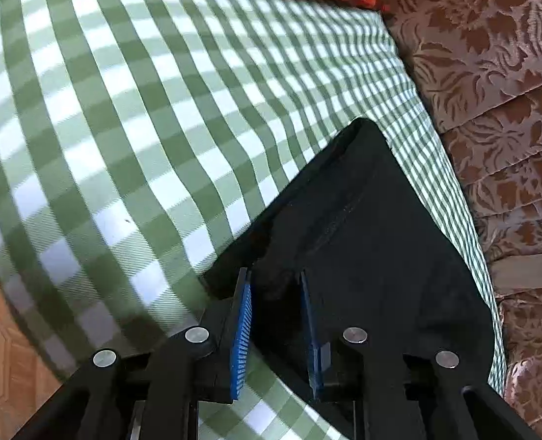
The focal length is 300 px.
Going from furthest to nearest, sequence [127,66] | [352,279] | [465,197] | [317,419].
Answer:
[465,197]
[352,279]
[317,419]
[127,66]

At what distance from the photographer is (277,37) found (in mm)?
223

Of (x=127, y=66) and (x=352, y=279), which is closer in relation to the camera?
(x=127, y=66)

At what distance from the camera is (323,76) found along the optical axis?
0.839 ft

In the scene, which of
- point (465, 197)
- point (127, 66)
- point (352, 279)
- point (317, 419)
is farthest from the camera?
point (465, 197)

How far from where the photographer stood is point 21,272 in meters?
0.086

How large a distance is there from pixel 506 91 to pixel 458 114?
103 mm

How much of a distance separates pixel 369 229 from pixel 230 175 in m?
0.104

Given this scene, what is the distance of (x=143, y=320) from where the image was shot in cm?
10.8

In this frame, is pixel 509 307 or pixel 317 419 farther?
pixel 509 307

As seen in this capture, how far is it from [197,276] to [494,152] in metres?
0.516

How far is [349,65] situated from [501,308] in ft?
2.093

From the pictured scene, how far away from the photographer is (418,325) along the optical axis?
0.211 m

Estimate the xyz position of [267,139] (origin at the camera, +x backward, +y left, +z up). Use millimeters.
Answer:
(-173, 2, 47)

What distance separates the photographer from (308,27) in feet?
0.851

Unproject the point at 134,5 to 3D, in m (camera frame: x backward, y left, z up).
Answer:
(-0.125, 0.078, 0.119)

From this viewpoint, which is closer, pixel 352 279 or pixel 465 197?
pixel 352 279

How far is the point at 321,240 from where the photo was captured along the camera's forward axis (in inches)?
6.62

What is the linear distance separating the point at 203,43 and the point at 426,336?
273 mm

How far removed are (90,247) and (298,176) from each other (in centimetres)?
12.7

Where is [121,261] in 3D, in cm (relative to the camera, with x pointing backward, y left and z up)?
(-10.7, 5.8, -1.7)

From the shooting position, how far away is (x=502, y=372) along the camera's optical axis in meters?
0.503

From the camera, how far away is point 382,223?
208 millimetres
